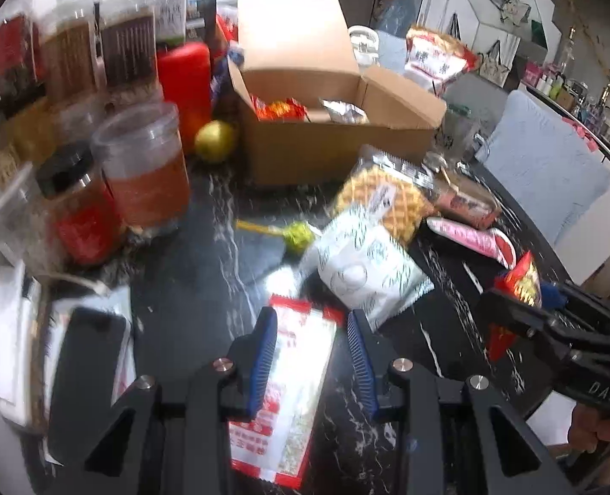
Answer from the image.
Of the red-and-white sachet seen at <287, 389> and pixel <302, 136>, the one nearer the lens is the red-and-white sachet seen at <287, 389>.
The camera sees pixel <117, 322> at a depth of 6 in.
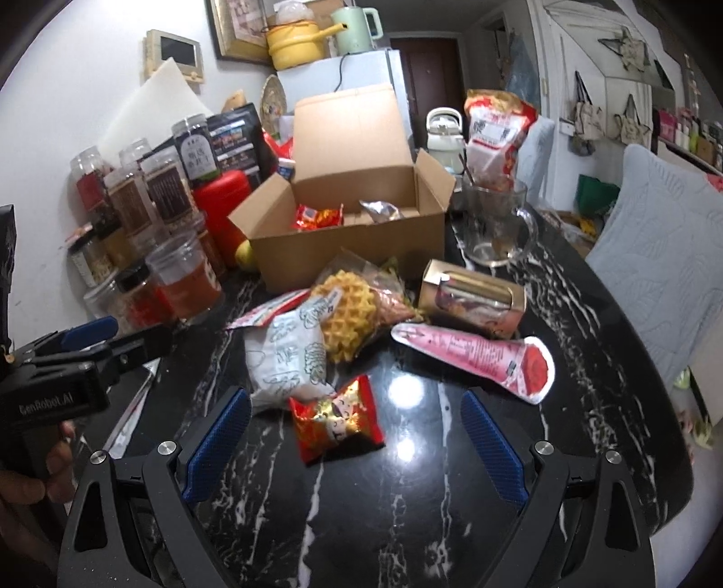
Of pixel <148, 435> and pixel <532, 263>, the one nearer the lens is pixel <148, 435>.
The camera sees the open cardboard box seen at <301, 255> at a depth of 13 in.
